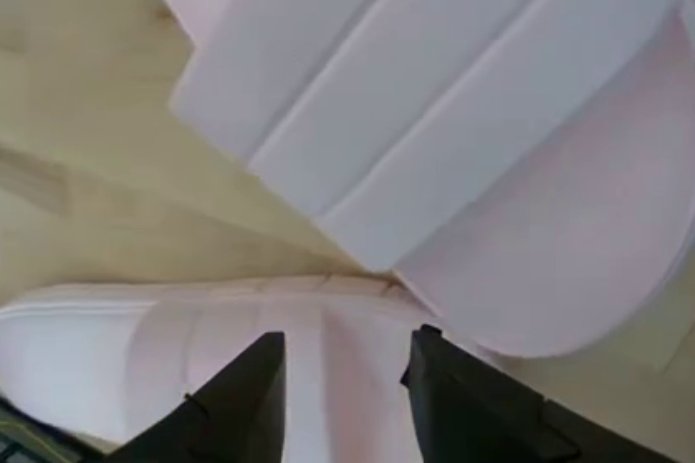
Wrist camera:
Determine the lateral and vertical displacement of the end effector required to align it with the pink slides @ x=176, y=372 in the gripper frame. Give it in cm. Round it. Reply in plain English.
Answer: The in-plane displacement from the gripper axis to the pink slides @ x=176, y=372 amounts to 5 cm left and 4 cm down.
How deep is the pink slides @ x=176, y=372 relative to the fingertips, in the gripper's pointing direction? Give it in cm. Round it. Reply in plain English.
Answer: The forward offset of the pink slides @ x=176, y=372 from the gripper's fingertips along the approach axis is 6 cm.
